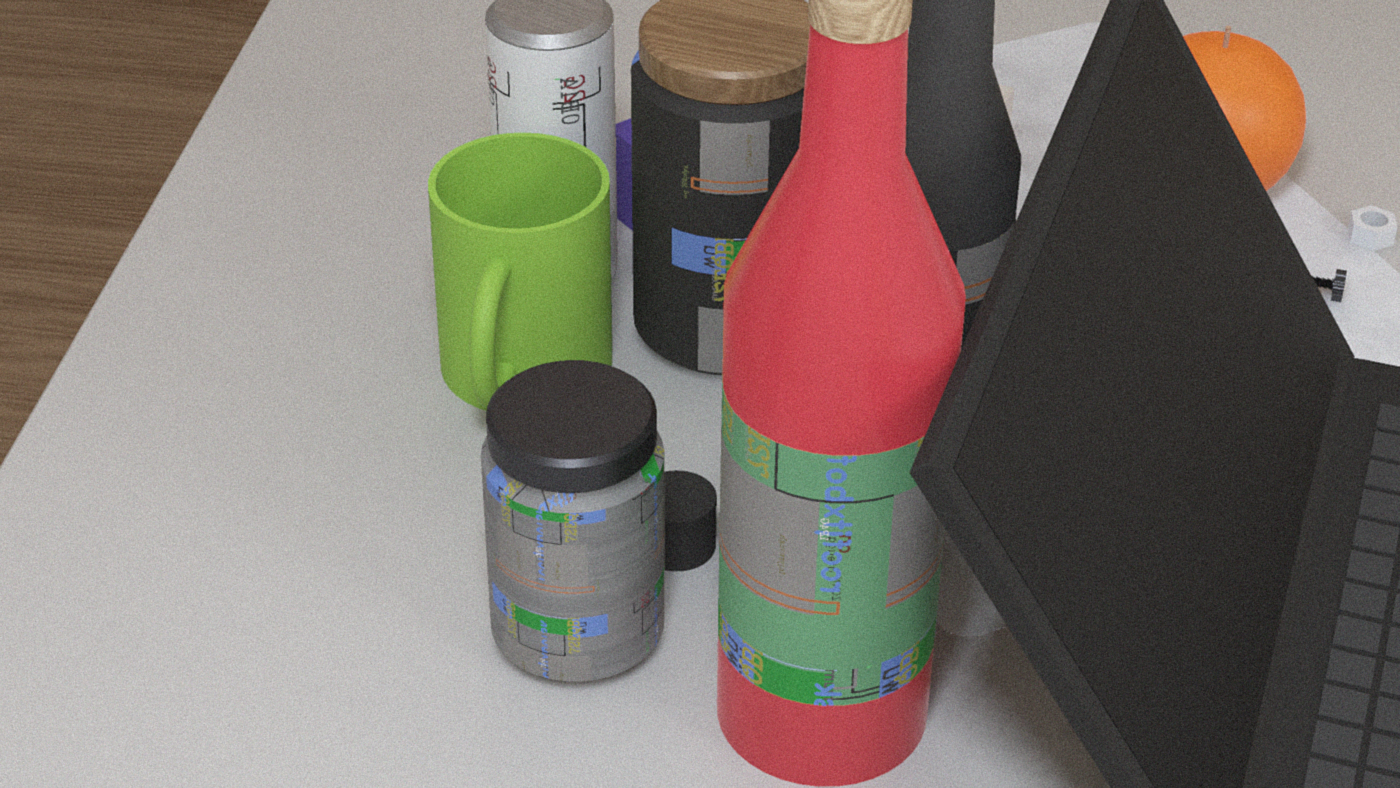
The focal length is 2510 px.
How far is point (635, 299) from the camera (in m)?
1.064
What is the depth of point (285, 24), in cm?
128.5
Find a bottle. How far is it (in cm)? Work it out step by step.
Pixel: (834, 428)
Opposite edges: (722, 389), (941, 395)
Apparent size = √((941 - 722)² + (395 - 389)²) = 219 px
Real size ≈ 7.0 cm
Distance from the camera = focal length · real size / apparent size = 2510 · 7.0 / 219 = 80.2 cm
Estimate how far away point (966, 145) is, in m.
0.911
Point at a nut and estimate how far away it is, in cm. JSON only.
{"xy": [1372, 228], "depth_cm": 113.0}
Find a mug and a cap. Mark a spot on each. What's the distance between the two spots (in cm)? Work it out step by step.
Mug: at (519, 271), depth ≈ 99.0 cm
Cap: at (689, 520), depth ≈ 94.7 cm
Offset in the image plane ≈ 11.7 cm
Depth offset = 99.0 - 94.7 = 4.3 cm
Total distance = √(offset in the image plane² + depth offset²) = √(11.7² + 4.3²) = 12.5 cm
